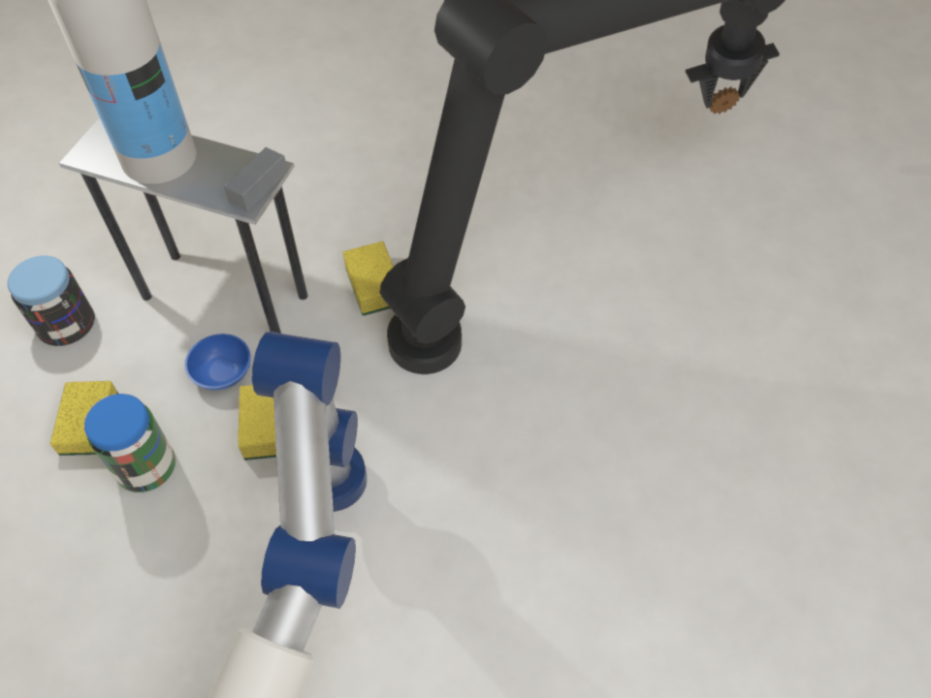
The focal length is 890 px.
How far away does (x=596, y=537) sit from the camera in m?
1.067

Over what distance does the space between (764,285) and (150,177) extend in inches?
33.05

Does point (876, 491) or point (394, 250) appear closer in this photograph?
point (876, 491)

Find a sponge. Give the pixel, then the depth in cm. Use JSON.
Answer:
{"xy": [368, 274], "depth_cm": 124.2}

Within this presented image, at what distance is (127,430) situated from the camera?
1008 millimetres

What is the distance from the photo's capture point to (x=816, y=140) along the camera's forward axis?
1.449 meters

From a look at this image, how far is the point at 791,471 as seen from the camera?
1.116m

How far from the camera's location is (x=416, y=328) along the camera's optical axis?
1096 millimetres

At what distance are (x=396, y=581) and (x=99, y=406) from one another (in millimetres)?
397

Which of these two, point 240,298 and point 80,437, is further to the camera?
point 240,298

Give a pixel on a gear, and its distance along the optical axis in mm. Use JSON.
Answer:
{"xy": [724, 100], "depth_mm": 1239}

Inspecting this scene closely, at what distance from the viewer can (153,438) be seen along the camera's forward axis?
1.038 meters

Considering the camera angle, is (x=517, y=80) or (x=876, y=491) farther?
(x=876, y=491)

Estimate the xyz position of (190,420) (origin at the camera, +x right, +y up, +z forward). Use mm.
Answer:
(-357, -92, 1156)

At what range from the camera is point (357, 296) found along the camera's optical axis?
4.056 ft

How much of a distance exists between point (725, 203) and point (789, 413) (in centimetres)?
37.3

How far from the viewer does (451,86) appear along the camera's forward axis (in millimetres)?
904

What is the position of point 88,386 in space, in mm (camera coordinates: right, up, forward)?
(-485, -48, 1147)

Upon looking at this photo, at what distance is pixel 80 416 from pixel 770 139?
44.08 inches
